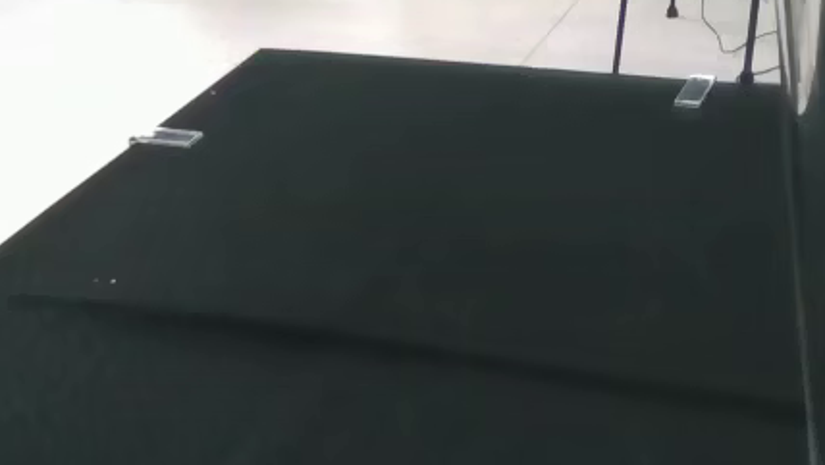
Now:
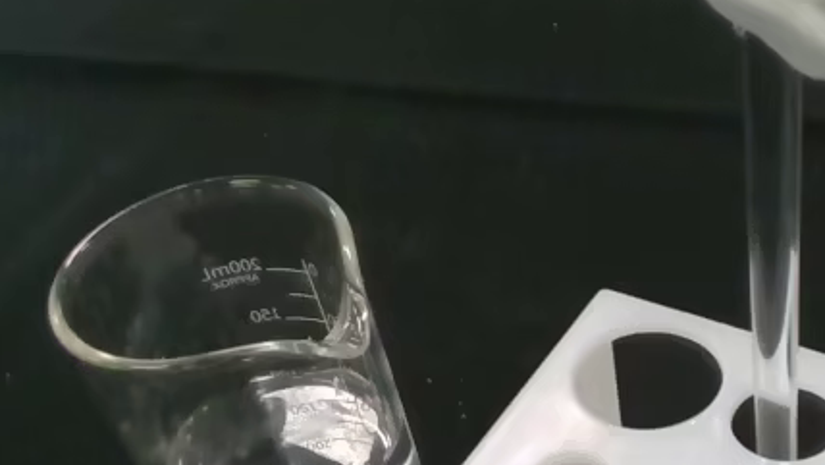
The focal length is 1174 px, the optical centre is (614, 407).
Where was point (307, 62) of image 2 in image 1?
[439, 331]
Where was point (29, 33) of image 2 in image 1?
[197, 289]
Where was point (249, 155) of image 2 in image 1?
[391, 417]
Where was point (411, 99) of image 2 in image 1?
[529, 370]
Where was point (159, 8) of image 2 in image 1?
[309, 272]
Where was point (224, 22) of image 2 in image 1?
[366, 288]
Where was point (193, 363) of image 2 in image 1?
out of view
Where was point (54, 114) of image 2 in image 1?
[222, 369]
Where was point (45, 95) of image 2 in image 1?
[213, 350]
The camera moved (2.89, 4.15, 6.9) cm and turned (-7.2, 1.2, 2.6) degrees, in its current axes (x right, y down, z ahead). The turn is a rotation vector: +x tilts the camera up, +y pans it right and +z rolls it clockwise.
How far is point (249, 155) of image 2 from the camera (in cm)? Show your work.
In image 1: (391, 417)
Lens distortion: small
Without the rotation = (391, 417) rotated by (7.2, -1.2, -2.6) degrees = (361, 279)
Parallax in y = 279 − 155 = 124 px
Pixels from centre = 279 − 407 = -128 px
Depth = (focal length × move down − pixels from centre × move ahead) / parallax = (1174 × 4.15 − (-128) × 6.9) / 124 = (4872.1 − (-883.2)) / 124 = 5755.3 / 124 = 46.4 cm
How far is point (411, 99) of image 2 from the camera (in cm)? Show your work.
In image 1: (529, 370)
Lens distortion: small
Without the rotation = (529, 370) rotated by (7.2, -1.2, -2.6) degrees = (498, 225)
Parallax in y = 225 − 99 = 126 px
Pixels from centre = 225 − 407 = -182 px
Depth = (focal length × move down − pixels from centre × move ahead) / parallax = (1174 × 4.15 − (-182) × 6.9) / 126 = (4872.1 − (-1255.8)) / 126 = 6127.9 / 126 = 48.6 cm
